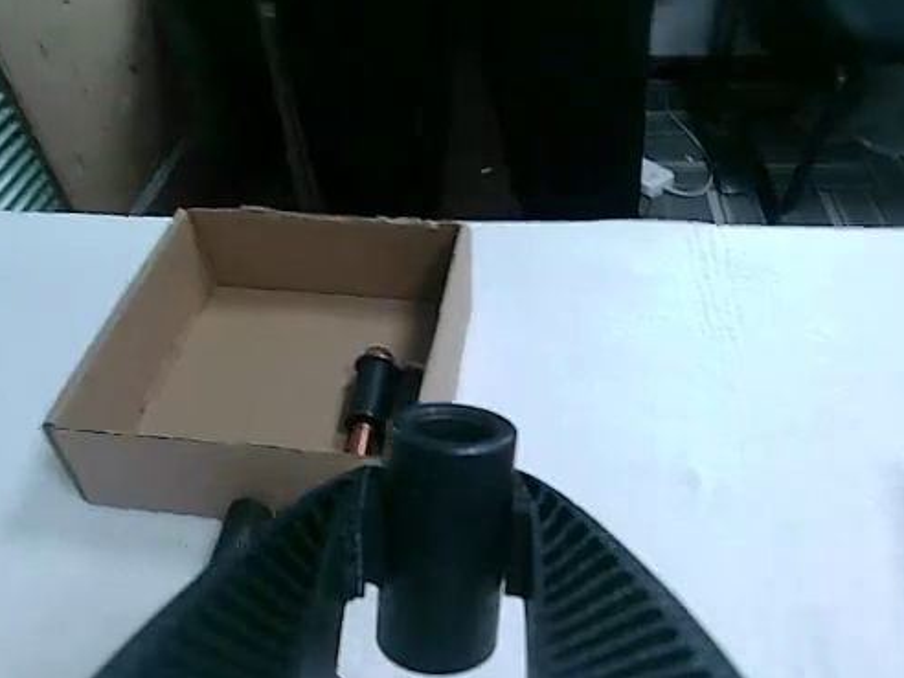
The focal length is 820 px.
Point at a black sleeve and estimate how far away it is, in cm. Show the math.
Location: (443, 572)
Opposite edges: (439, 675), (455, 406)
Size in the image = sqrt((455 - 439)**2 + (675 - 406)**2) = 269 px
True size ~ 4.5 cm
Depth = focal length * true size / size in the image = 820 * 4.5 / 269 = 13.7 cm
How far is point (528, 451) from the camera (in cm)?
36.8
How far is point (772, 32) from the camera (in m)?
1.603
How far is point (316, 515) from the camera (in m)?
0.123
